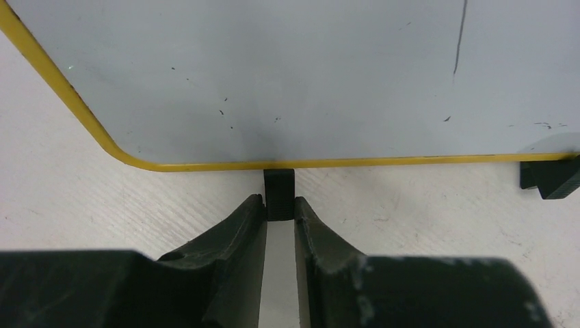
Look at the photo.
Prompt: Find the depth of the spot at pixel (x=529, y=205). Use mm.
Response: The spot at pixel (x=529, y=205) sits about 176 mm away.

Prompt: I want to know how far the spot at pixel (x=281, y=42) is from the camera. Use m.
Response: Around 0.08 m.

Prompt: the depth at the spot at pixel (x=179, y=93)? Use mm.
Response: 96 mm or so.

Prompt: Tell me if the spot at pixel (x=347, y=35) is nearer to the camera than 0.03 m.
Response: No.

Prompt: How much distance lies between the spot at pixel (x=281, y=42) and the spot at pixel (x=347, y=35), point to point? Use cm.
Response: That's roughly 2 cm.

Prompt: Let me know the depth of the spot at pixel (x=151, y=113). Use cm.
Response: About 10 cm from the camera.

